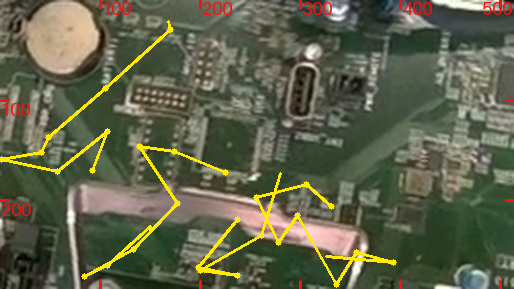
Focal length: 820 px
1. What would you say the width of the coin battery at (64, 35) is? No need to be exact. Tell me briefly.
Somewhere near 2 cm.
